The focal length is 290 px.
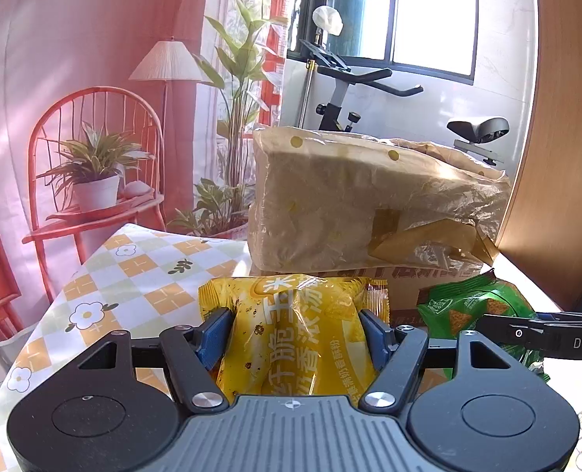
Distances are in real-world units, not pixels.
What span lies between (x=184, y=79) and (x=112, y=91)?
0.22 meters

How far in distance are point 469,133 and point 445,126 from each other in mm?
341

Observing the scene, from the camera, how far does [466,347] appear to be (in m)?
0.07

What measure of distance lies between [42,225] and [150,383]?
0.62 meters

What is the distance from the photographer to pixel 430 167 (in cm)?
24.8

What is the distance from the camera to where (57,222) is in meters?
0.59

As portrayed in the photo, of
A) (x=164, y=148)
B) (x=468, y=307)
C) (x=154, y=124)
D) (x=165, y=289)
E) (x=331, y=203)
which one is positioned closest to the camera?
(x=468, y=307)

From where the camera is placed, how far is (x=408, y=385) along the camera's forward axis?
0.06 metres

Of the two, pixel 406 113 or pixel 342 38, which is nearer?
pixel 406 113

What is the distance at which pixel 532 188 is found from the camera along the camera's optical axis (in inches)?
20.36

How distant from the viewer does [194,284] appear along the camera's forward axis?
408 millimetres

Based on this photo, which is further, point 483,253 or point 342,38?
point 342,38

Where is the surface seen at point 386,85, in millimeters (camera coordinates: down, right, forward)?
(-713, 447, 1196)

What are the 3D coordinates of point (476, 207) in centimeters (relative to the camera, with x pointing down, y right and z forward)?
(-3.3, 20.4, 27.6)

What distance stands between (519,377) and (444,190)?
24.0 cm

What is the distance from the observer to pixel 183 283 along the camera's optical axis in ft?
1.33

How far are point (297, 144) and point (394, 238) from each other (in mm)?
135

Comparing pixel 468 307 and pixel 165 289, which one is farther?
pixel 165 289

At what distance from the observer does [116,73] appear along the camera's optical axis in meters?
0.56

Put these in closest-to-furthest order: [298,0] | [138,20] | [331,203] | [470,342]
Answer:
[470,342]
[331,203]
[138,20]
[298,0]

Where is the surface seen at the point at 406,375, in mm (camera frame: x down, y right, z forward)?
(37, 31, 67)

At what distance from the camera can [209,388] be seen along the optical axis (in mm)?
63

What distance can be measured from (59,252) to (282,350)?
79.6cm
